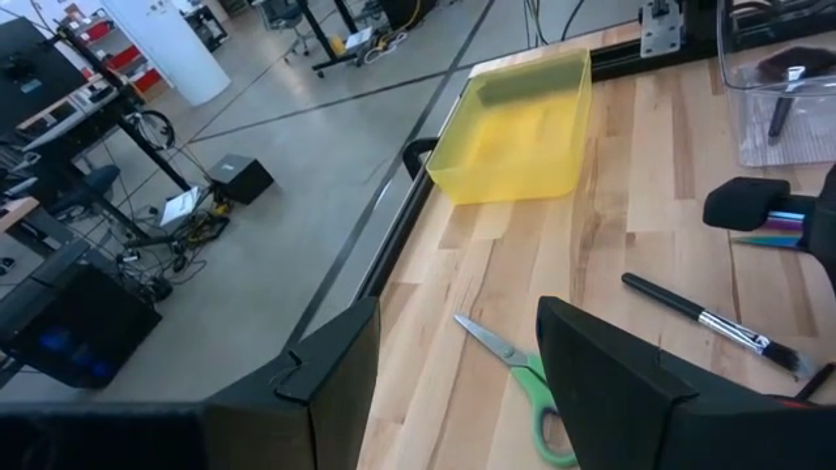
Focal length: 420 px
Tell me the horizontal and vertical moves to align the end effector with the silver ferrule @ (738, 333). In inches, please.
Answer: right: 8.9 inches; down: 4.7 inches
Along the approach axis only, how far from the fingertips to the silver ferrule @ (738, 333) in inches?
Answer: 6.9 inches
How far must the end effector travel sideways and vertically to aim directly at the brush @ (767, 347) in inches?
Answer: right: 9.4 inches; down: 4.8 inches
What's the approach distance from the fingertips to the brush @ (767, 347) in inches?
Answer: 6.3 inches
